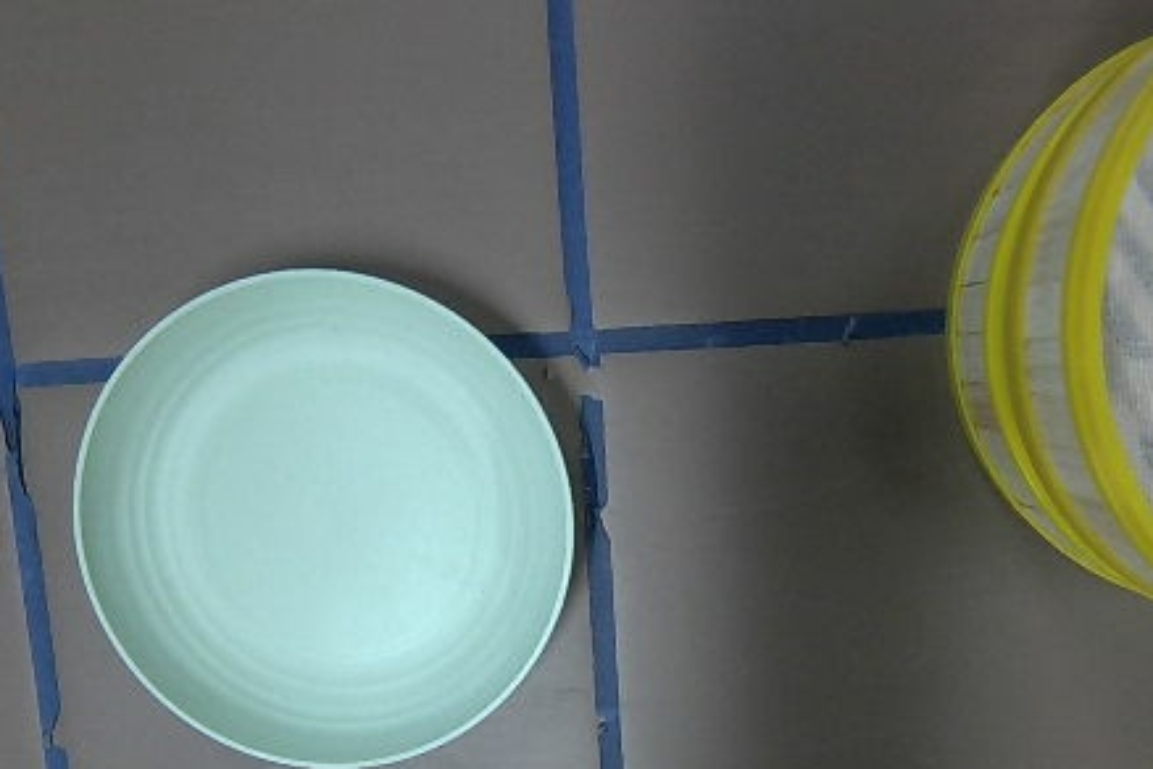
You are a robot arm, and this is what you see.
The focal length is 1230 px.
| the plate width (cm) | 20 |
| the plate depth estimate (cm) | 51 |
